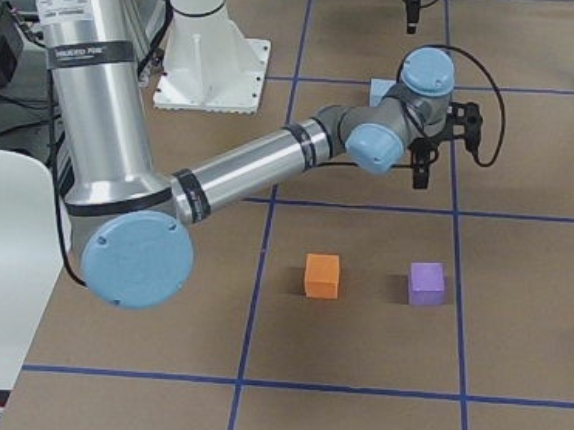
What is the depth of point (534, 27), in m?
1.606
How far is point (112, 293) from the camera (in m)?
0.618
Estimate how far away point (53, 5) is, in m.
0.569
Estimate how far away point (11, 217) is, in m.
1.551
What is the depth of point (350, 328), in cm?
108.0
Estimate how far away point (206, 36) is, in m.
1.318
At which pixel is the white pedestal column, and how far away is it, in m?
(208, 61), 1.364 m
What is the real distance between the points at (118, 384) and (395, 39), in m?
1.105
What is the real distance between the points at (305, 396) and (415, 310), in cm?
26.4
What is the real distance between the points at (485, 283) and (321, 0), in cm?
100.9
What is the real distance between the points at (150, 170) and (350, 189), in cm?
66.3
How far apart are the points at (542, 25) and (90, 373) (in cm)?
143.5
